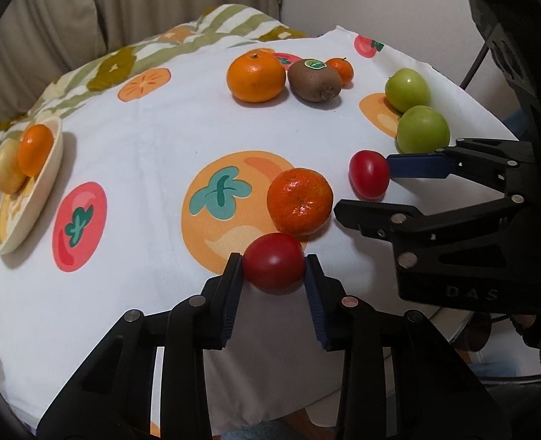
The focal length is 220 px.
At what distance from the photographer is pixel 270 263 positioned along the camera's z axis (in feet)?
0.36

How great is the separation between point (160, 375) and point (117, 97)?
0.32 meters

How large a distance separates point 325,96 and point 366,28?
0.81m

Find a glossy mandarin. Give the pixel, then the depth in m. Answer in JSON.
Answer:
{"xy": [300, 206], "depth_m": 0.120}

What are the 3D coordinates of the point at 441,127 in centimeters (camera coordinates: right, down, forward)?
(14.5, -7.5, 13.4)

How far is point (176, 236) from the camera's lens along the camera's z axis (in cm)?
13.9

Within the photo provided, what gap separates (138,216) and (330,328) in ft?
0.48

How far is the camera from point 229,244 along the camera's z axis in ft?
0.45

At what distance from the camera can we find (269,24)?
0.67 m

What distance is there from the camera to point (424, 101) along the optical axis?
0.17 m

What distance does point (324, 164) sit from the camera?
6.55 inches

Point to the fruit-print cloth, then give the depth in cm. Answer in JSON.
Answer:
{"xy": [149, 127], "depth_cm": 18.5}

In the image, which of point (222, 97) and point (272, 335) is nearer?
point (272, 335)

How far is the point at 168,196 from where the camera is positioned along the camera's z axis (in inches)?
5.97

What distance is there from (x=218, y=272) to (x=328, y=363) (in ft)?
0.28

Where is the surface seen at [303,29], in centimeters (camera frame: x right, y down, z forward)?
(18.1, -104.6, 88.1)

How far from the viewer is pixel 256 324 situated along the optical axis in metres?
0.12

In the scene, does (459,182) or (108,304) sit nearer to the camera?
(108,304)

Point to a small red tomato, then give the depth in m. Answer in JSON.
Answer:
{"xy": [274, 271], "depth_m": 0.108}
